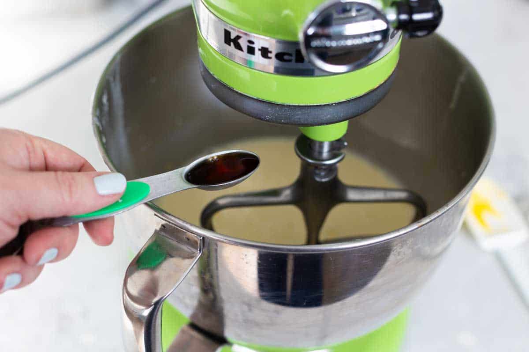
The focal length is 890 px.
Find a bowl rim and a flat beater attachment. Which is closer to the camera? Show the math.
Bowl rim: at (281, 246), depth: about 43.4 cm
Flat beater attachment: at (314, 190), depth: about 57.0 cm
Depths: 43.4 < 57.0
Closer: bowl rim
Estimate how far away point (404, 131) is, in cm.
66.2
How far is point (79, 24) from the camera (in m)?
0.789
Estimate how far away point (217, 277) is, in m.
0.468
